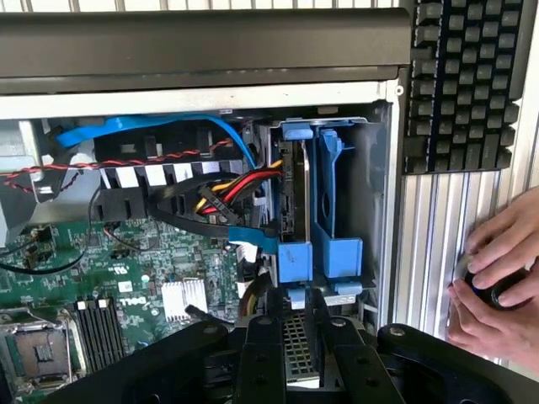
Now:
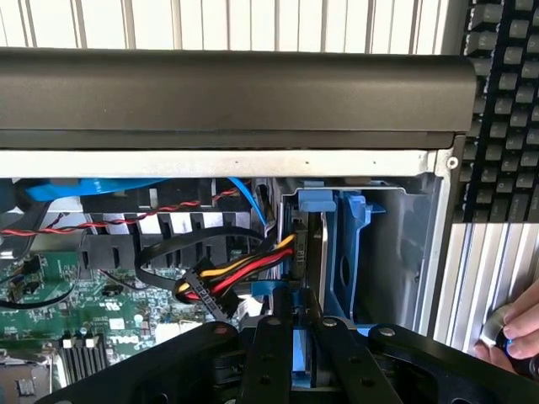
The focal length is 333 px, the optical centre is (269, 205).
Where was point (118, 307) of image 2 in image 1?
[125, 271]
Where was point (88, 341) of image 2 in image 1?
[100, 301]
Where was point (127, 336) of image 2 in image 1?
[135, 297]
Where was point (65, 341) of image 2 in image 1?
[79, 303]
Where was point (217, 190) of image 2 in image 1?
[214, 141]
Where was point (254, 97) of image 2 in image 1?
[243, 43]
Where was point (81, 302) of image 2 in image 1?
[91, 268]
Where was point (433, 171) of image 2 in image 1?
[385, 98]
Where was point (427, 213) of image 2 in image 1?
[385, 137]
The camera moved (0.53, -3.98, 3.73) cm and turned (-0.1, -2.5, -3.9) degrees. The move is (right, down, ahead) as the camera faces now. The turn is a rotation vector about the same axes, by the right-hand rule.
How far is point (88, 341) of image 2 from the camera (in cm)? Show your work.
In image 1: (100, 301)
Lens distortion: small
With the camera's turn undone = (100, 301) rotated by (0.1, 2.5, 3.9) degrees = (112, 287)
Shift in y = 287 − 341 = -54 px
Pixels from centre = 287 − 205 = 82 px
Depth = (focal length × move down − pixels from centre × move ahead) ÷ shift = (333 × (-3.98) − 82 × 3.73) ÷ (-54) = (-1325.34 − 305.86) ÷ (-54) = -1631.2 ÷ (-54) = 30.2 cm
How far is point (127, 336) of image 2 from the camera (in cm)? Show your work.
In image 1: (135, 297)
Lens distortion: small
With the camera's turn undone = (135, 297) rotated by (0.1, 2.5, 3.9) degrees = (146, 286)
Shift in y = 286 − 336 = -50 px
Pixels from centre = 286 − 205 = 81 px
Depth = (focal length × move down − pixels from centre × move ahead) ÷ shift = (333 × (-3.98) − 81 × 3.73) ÷ (-50) = (-1325.34 − 302.13) ÷ (-50) = -1627.47 ÷ (-50) = 32.5 cm
